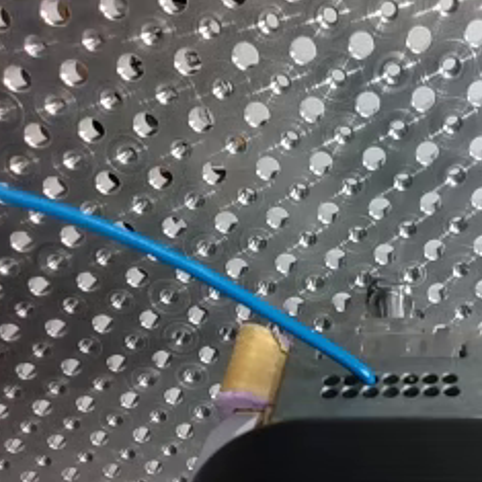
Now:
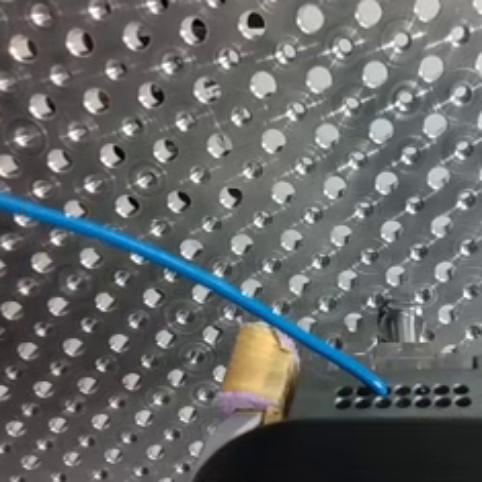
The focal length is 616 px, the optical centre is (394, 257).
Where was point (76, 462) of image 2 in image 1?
[61, 445]
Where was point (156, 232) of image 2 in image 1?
[138, 210]
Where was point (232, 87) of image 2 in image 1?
[214, 58]
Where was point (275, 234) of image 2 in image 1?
[261, 212]
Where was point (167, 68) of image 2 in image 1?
[146, 39]
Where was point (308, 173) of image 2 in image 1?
[293, 148]
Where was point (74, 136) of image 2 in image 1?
[51, 109]
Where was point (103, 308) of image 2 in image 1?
[85, 288]
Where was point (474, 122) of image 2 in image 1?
[464, 95]
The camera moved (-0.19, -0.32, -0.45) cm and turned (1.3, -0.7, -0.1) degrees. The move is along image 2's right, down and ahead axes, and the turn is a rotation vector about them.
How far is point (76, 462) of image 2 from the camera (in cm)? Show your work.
In image 1: (61, 445)
Lens distortion: small
Without the rotation = (61, 445) rotated by (-1.3, 0.7, 0.1) degrees = (68, 459)
Shift in x = 68 - 76 = -8 px, too small to triangulate
Depth ~ 29.1 cm
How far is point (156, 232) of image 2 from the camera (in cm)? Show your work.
In image 1: (138, 210)
Lens distortion: small
Without the rotation = (138, 210) rotated by (-1.3, 0.7, 0.1) degrees = (147, 224)
Shift in x = 147 - 156 = -9 px, too small to triangulate
Depth ~ 24.2 cm
